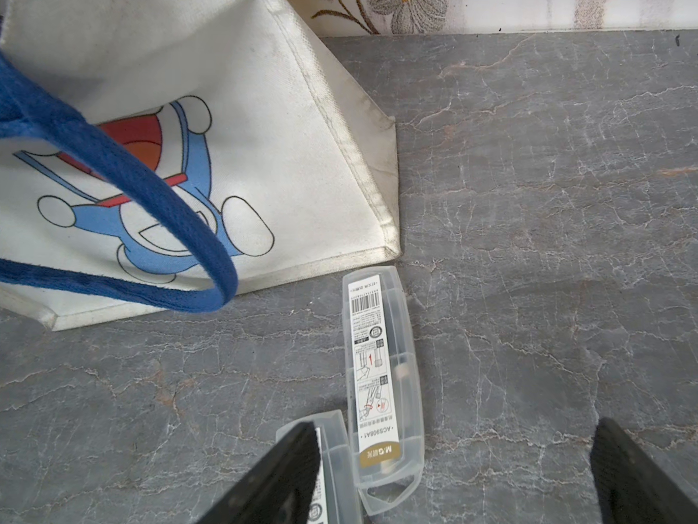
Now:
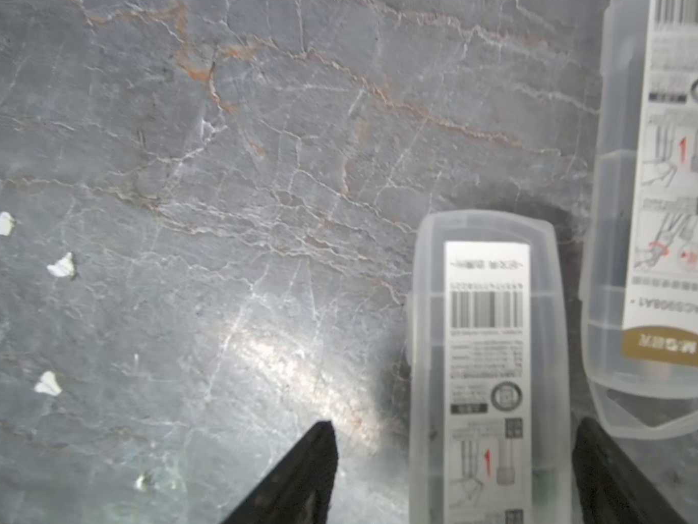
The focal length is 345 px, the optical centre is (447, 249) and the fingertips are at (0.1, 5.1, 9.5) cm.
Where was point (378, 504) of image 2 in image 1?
out of view
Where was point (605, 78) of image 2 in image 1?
[345, 338]
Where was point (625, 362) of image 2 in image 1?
[364, 469]
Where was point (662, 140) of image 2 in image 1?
[362, 358]
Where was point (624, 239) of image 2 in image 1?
[354, 408]
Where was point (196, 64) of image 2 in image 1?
[166, 396]
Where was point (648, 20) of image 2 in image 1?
[350, 312]
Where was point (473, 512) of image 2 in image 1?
out of view
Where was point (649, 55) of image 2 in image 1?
[352, 326]
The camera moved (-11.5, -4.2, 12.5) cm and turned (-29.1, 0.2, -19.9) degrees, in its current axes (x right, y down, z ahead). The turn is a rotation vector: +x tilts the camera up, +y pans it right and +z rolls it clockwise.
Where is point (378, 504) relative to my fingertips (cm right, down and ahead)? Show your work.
In image 1: out of view, so can't triangulate
Depth: about 11.8 cm
Right of the camera: about -2.4 cm
Down from the camera: about 8.2 cm
Offset = (right, down, depth) - fingertips = (-2.4, 8.2, 11.8) - (0.1, 5.1, 9.5) = (-2.5, 3.1, 2.3) cm
Would the fingertips close on that exact spot? no
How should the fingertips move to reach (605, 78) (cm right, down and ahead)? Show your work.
In image 1: (345, 338)
Lens distortion: small
Without the rotation = (345, 338) rotated by (29.1, -0.2, 19.9) degrees = (347, 120)
Disparity in x = 347 - 605 = -258 px
Pixels from centre = 347 - 447 = -100 px
Depth = (focal length * move right - pixels from centre * move ahead) / disparity = (345 * (-11.5) - (-100) * 12.5) / (-258) = (-3967.5 - (-1250)) / (-258) = -2717.5 / (-258) = 10.5 cm
Right of the camera: about 4.8 cm
Down from the camera: about -4.8 cm
Offset = (right, down, depth) - fingertips = (4.8, -4.8, 10.5) - (0.1, 5.1, 9.5) = (4.7, -9.9, 1.0) cm
Would the fingertips close on that exact spot? no
